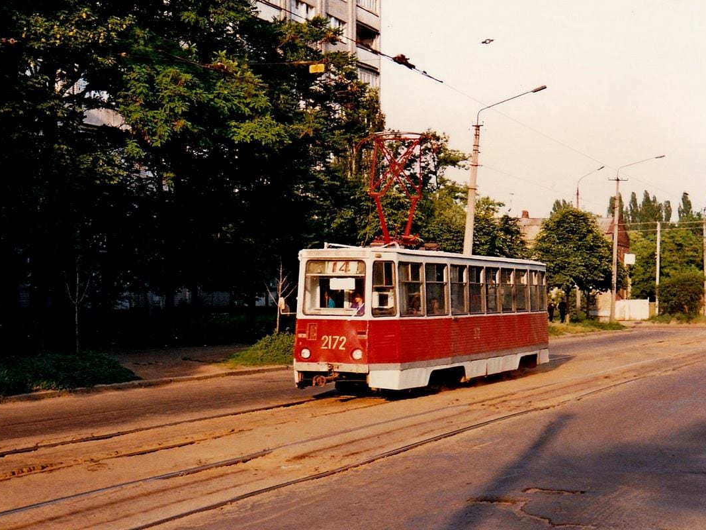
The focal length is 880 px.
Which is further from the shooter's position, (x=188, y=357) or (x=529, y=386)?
(x=188, y=357)

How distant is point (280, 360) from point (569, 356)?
35.7 feet

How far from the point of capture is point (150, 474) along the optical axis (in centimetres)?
891

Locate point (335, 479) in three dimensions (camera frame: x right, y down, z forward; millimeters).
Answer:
(-173, 2150, 8891)

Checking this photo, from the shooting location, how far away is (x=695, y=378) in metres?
20.9

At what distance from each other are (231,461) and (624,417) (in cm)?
698

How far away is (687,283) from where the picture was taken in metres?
66.2

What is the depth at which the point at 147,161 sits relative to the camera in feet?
88.7

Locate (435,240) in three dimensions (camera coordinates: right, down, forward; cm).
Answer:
(402, -117, 4296)

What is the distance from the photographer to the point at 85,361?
18894mm

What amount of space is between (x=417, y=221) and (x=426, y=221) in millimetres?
6787

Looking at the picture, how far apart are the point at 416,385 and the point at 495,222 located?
30.0 m

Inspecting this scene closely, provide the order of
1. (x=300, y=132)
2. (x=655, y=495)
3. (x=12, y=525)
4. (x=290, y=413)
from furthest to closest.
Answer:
(x=300, y=132)
(x=290, y=413)
(x=655, y=495)
(x=12, y=525)

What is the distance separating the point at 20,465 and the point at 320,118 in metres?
24.2

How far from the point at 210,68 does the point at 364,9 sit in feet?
128

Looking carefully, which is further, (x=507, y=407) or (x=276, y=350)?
(x=276, y=350)

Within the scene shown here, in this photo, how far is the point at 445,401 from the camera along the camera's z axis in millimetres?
15838

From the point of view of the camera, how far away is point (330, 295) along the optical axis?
52.1 ft

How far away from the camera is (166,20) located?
25.6 m

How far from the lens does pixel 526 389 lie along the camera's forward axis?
1819 centimetres

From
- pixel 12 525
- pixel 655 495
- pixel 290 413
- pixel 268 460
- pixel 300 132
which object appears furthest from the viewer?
pixel 300 132

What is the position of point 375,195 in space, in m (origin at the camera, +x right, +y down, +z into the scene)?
(0.54, -1.68, 21.30)

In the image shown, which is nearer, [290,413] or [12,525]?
[12,525]
